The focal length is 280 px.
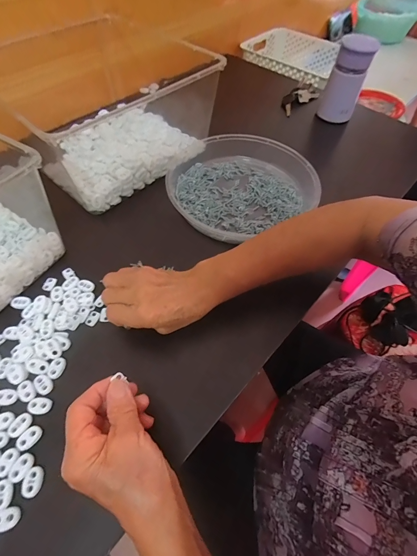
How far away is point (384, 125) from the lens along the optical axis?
24.75 inches

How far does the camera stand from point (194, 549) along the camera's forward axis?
202 millimetres

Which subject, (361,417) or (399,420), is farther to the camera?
(361,417)

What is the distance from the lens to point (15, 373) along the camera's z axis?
29.7cm

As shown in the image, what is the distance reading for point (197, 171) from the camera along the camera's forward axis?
0.49 m

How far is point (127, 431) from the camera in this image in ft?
0.70

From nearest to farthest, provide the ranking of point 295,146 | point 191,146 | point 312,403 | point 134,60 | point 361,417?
point 361,417, point 312,403, point 191,146, point 134,60, point 295,146

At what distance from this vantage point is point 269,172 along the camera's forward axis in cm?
50.4

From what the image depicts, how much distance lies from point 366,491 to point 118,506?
20.1 cm

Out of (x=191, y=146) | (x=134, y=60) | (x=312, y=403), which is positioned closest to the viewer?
(x=312, y=403)

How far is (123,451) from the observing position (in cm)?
20.2

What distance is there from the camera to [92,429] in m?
0.22

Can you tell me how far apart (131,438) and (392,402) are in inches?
8.84

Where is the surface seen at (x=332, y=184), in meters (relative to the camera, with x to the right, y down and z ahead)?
(0.350, -0.264, 0.801)

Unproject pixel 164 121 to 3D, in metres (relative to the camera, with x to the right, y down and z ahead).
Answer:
(-0.090, -0.319, 0.574)

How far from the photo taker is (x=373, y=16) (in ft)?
3.68

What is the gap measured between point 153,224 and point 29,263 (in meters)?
0.18

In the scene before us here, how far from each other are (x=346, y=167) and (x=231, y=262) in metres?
0.62

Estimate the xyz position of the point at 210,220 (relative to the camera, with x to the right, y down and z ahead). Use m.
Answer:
(0.004, -0.089, 0.435)

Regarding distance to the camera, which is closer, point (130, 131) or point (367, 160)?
point (130, 131)

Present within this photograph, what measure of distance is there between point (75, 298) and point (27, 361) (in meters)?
0.09

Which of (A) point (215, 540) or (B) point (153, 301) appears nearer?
(B) point (153, 301)

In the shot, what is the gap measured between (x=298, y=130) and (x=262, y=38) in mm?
487
